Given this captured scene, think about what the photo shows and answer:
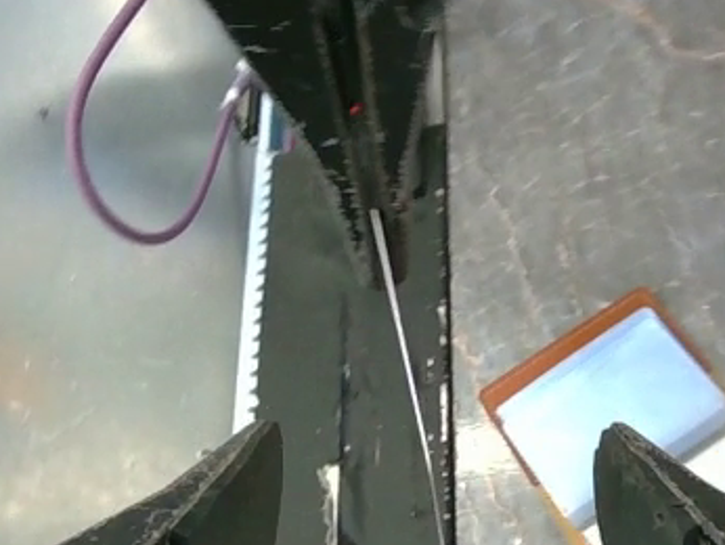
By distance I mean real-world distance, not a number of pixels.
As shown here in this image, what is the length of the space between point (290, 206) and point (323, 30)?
1.249 feet

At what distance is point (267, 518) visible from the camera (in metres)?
0.133

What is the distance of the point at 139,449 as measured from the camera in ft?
1.620

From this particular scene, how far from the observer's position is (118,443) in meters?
0.501

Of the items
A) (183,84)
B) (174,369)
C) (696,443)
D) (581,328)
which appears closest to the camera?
(696,443)

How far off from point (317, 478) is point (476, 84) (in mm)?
259

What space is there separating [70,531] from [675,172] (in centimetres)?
40.2

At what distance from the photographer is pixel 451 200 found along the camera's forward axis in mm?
488

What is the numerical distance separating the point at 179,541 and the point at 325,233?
41.8cm

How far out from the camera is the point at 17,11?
0.735 m

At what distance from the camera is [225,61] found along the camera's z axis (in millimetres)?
609

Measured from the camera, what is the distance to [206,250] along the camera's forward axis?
54.0 centimetres

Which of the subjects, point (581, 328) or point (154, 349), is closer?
point (581, 328)

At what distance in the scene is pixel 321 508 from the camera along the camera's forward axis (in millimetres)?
431

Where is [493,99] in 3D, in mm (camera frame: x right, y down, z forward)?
(81, -105, 507)

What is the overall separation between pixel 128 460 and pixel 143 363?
0.061 meters

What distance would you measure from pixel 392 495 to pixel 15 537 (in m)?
0.241

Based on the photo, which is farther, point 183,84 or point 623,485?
point 183,84

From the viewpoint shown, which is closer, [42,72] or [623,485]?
[623,485]

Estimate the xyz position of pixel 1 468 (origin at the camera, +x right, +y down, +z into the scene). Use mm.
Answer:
(-225, 124, 528)

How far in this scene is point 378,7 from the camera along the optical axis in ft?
0.471

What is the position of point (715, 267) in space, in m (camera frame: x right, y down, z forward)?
(0.181, -0.003, 0.407)

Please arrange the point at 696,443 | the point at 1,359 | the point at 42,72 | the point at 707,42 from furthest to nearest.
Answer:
the point at 42,72 > the point at 1,359 > the point at 707,42 > the point at 696,443
